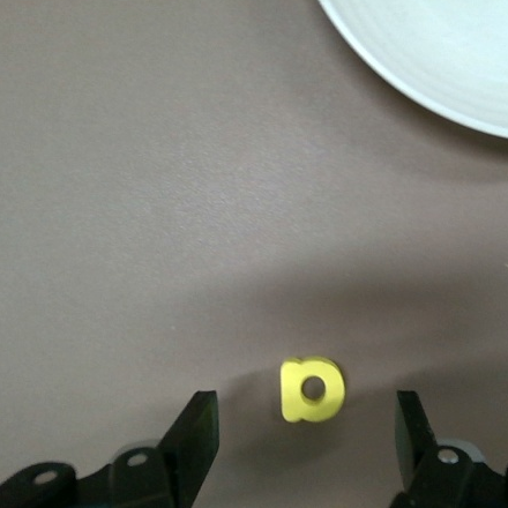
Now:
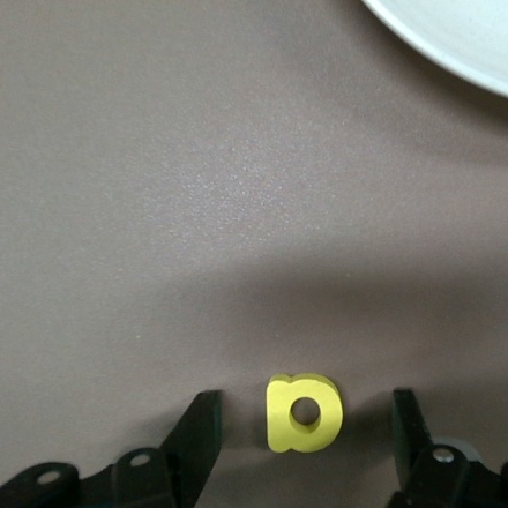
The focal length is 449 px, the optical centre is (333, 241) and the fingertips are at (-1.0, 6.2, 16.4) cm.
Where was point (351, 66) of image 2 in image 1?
[348, 100]
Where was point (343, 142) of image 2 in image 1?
[342, 164]
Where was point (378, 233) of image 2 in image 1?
[372, 239]
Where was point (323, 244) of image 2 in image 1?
[327, 249]
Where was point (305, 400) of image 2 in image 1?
[313, 378]
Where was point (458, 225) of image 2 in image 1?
[439, 232]
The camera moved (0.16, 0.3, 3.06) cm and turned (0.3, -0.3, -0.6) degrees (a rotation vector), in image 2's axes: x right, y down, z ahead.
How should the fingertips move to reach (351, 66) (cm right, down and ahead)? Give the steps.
Same point in image 1: (348, 100)
Lens distortion: small
With the camera's turn undone = (348, 100) rotated by (-0.3, 0.3, 0.6) degrees = (352, 103)
Parallax in y = 103 − 66 = 37 px
Pixels from centre = 103 − 241 = -138 px
Depth = (focal length × move down − pixels from centre × move ahead) ÷ parallax = (449 × 0.3 − (-138) × 3.06) ÷ 37 = (134.7 − (-422.28)) ÷ 37 = 556.98 ÷ 37 = 15.1 cm
Right of the camera = (x − centre x) × depth ÷ focal length = (351 − 333) × 15.1 ÷ 449 = 0.6 cm
Down from the camera = (y − centre y) × depth ÷ focal length = (66 − 241) × 15.1 ÷ 449 = -5.9 cm
From the fingertips = (right, down, depth) − fingertips = (0.6, -5.9, 15.1) − (-1.0, 6.2, 16.4) = (1.6, -12.1, -1.3) cm
Would the fingertips close on that exact spot? no
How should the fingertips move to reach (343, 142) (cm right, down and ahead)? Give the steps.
Same point in image 1: (342, 164)
Lens distortion: small
With the camera's turn undone = (342, 164) rotated by (-0.3, 0.3, 0.6) degrees = (345, 167)
Parallax in y = 167 − 142 = 25 px
Pixels from centre = 167 − 241 = -74 px
Depth = (focal length × move down − pixels from centre × move ahead) ÷ parallax = (449 × 0.3 − (-74) × 3.06) ÷ 25 = (134.7 − (-226.44)) ÷ 25 = 361.14 ÷ 25 = 14.4 cm
Right of the camera = (x − centre x) × depth ÷ focal length = (343 − 333) × 14.4 ÷ 449 = 0.3 cm
Down from the camera = (y − centre y) × depth ÷ focal length = (142 − 241) × 14.4 ÷ 449 = -3.2 cm
From the fingertips = (right, down, depth) − fingertips = (0.3, -3.2, 14.4) − (-1.0, 6.2, 16.4) = (1.3, -9.4, -2.0) cm
Would the fingertips close on that exact spot? no
